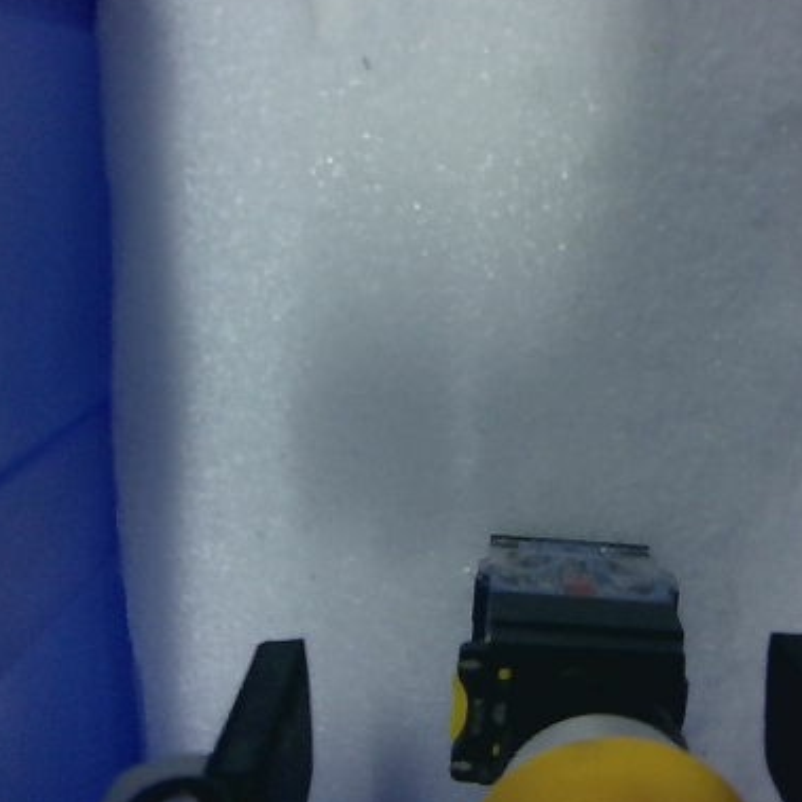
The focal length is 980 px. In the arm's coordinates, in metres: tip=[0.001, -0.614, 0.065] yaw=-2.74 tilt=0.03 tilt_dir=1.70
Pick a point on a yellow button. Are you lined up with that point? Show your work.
Yellow button: at (460, 705)
Where the gripper would land: (532, 679)
Gap right in the image ≈ -0.012 m
Gap up in the image ≈ -0.005 m
Image right, in the arm's axes = (cos(yaw), sin(yaw)) = (cos(-2.74), sin(-2.74)) = (-0.920, -0.391)
Image up, in the arm's axes = (-sin(yaw), cos(yaw)) = (0.391, -0.920)
Move = gap right × image right + gap up × image up = -0.012 × (-0.920, -0.391) + (-0.005) × (0.391, -0.920) = (0.009, 0.009) m
Target = tip + move = (0.001, -0.614) + (0.009, 0.009) = (0.010, -0.605) m
Length of the move = √(0.009² + 0.009²) = 0.013 m
Lined up (within 0.02 m)? 0.013 < 0.02, so yes
